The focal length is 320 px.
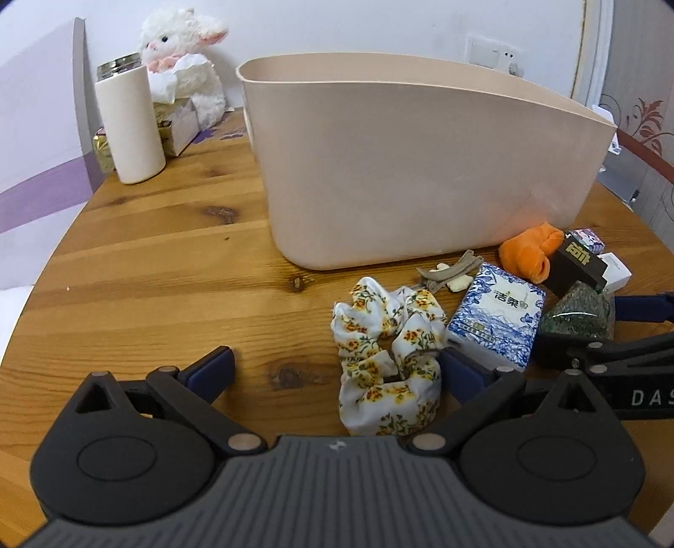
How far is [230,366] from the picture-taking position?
135 mm

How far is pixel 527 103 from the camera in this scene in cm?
12.5

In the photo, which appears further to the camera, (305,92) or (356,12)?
(356,12)

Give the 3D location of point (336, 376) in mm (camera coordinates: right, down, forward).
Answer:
(-1, 50, 149)

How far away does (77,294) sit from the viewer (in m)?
0.180

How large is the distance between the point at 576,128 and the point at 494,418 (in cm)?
18.7

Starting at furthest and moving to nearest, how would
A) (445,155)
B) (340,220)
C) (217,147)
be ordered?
(217,147), (340,220), (445,155)

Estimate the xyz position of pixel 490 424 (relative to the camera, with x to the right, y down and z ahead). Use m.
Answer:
(0.040, 0.040, 0.069)

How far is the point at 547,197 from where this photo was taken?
185 millimetres

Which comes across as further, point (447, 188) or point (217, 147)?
point (217, 147)

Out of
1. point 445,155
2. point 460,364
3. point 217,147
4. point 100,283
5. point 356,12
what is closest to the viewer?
point 460,364

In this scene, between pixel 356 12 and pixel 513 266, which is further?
pixel 356 12

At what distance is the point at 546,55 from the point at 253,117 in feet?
2.786

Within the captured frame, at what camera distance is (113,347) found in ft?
0.500

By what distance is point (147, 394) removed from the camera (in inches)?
3.20

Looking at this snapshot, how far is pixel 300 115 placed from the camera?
0.119 metres

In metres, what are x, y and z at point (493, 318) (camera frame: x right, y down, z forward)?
(0.080, 0.023, 0.147)

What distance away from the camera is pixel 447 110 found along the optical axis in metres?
0.123

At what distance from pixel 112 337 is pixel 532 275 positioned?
27.2cm

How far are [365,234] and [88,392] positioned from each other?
0.152 m

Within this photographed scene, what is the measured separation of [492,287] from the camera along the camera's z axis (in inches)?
6.41

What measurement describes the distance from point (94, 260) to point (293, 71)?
9.92 inches

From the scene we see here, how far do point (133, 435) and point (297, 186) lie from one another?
0.126m
